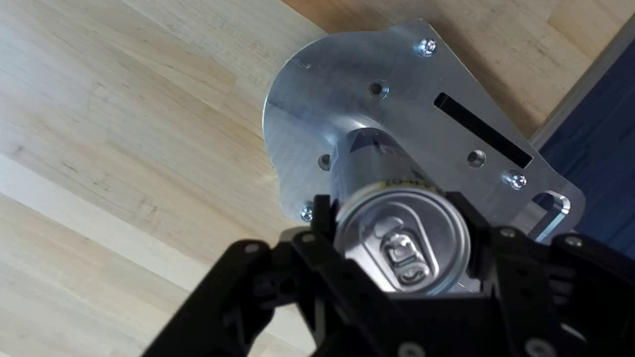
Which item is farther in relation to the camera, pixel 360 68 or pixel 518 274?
pixel 360 68

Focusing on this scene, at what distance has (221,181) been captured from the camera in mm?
321

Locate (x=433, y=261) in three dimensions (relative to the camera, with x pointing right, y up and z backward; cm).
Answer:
(4.3, -3.4, -13.9)

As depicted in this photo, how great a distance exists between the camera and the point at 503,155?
0.295 m

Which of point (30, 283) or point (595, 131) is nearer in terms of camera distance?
point (30, 283)

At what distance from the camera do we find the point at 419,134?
290 millimetres

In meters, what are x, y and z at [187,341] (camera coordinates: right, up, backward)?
(-0.029, -0.037, -0.079)

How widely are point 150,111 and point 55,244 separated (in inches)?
6.40

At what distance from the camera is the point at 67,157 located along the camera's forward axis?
0.315 meters

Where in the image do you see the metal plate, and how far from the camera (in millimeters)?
(418, 132), 289 millimeters

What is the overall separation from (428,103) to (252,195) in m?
0.169

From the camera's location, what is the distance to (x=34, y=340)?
37.0 cm

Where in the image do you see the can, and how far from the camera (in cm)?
(402, 243), 13.9 cm

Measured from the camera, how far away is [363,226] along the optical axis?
0.463 feet

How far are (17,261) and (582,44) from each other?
534mm

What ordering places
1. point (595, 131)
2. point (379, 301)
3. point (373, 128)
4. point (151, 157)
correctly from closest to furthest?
point (379, 301)
point (373, 128)
point (151, 157)
point (595, 131)

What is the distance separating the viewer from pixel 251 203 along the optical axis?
0.328 metres

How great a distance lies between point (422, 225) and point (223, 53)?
22.5 cm

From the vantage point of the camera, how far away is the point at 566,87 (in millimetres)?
299
